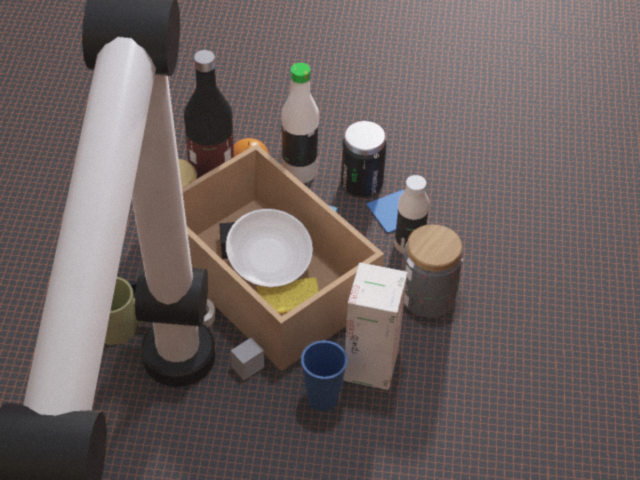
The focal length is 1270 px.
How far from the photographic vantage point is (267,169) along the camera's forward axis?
80.31 inches

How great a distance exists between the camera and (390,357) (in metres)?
1.82

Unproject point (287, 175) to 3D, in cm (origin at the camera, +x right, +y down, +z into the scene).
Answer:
(-5.1, -10.1, 199.9)

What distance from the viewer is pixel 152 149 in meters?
1.49

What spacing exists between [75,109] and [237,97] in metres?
0.29

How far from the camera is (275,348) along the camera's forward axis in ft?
6.16

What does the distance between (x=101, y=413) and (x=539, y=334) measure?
0.95 meters

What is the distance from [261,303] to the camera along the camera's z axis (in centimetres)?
183.4

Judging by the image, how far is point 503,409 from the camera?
73.51 inches

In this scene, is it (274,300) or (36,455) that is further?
(274,300)

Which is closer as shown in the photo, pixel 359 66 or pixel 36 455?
pixel 36 455

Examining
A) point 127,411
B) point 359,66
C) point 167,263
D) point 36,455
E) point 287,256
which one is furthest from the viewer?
point 359,66

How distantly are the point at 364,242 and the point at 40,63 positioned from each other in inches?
31.03

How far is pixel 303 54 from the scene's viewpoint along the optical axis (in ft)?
7.76

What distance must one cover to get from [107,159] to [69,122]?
997mm

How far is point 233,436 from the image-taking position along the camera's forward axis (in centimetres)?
182.8

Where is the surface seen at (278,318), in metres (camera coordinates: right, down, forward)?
(-0.059, 0.112, 1.817)

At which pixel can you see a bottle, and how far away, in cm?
(411, 210), 197.6 cm
